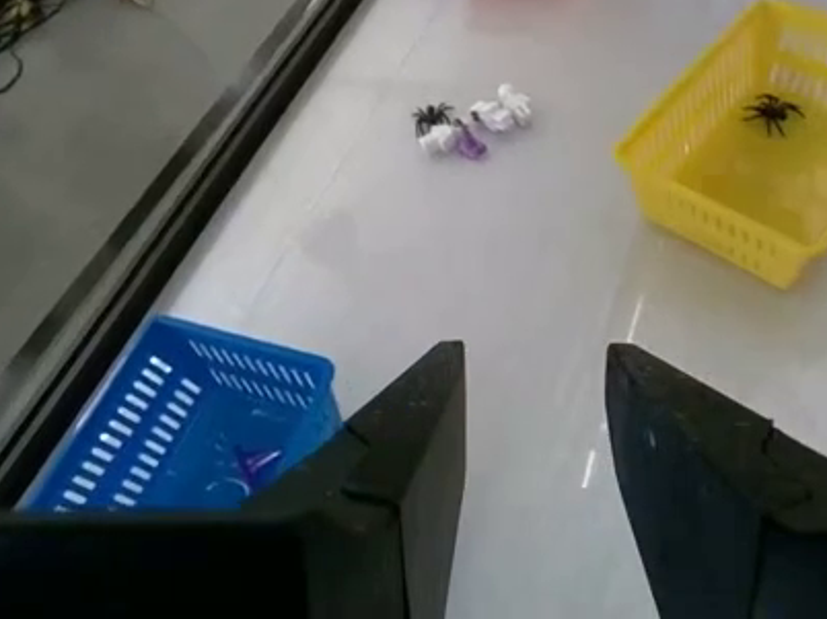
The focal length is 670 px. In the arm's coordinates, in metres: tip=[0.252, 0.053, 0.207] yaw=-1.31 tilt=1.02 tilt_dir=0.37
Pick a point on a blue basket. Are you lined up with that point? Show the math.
Blue basket: at (186, 434)
Where the gripper would land if lowered vertically: (596, 610)
Offset right in the image ≈ -0.209 m
Offset up in the image ≈ 0.090 m
Image right, in the arm's axes = (cos(yaw), sin(yaw)) = (cos(-1.31), sin(-1.31)) = (0.258, -0.966)
Image up, in the arm's axes = (-sin(yaw), cos(yaw)) = (0.966, 0.258)
Move = offset right * image right + offset up * image up = -0.209 * (0.258, -0.966) + 0.090 * (0.966, 0.258) = (0.033, 0.225) m
New position = tip + move = (0.252, 0.053) + (0.033, 0.225) = (0.285, 0.278) m
Distance to move = sqrt(0.033^2 + 0.225^2) = 0.227 m
Lined up (within 0.02 m)? 0.227 >= 0.02, so no
